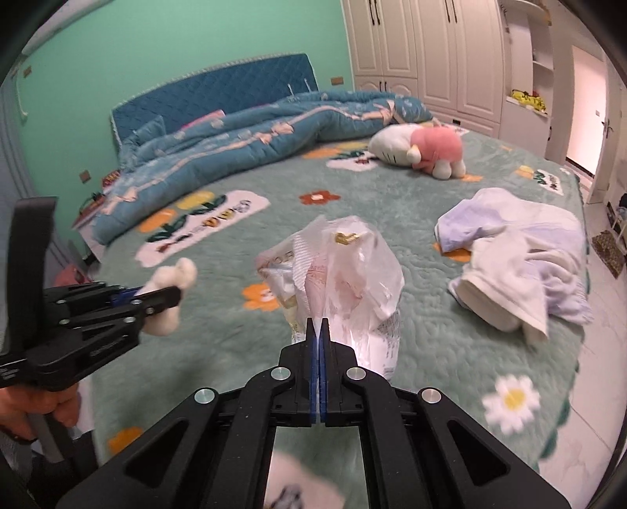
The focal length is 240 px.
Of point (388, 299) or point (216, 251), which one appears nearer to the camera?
point (388, 299)

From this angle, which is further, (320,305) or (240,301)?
(240,301)

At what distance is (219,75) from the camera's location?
4.437 ft

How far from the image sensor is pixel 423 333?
0.24m

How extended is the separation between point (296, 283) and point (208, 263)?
31.2 centimetres

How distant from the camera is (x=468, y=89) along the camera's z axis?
1.24 m

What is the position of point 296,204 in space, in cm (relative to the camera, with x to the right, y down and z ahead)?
(-3.4, -13.1, 50.7)

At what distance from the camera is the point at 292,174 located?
64.8 cm

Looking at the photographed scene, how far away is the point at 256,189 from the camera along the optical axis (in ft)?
1.97

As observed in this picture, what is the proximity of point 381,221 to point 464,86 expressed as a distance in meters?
1.94

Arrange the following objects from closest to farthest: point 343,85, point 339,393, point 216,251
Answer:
point 339,393 < point 216,251 < point 343,85

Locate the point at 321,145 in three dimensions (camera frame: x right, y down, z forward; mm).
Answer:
(36, -464, 850)

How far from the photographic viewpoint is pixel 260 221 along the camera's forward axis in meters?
0.47

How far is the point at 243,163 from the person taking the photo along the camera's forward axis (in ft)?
2.31

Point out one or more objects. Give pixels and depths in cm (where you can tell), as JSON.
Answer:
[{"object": "bed", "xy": [235, 321], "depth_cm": 30.0}, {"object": "rumpled blue quilt", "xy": [243, 137], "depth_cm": 77.4}, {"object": "pink-and-white plush toy", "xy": [423, 151], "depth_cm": 50.0}, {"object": "crinkly clear plastic bag", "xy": [345, 270]}]

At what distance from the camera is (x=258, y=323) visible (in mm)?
293

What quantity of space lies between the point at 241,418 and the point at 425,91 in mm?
2430

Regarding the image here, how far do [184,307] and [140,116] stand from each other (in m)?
1.78
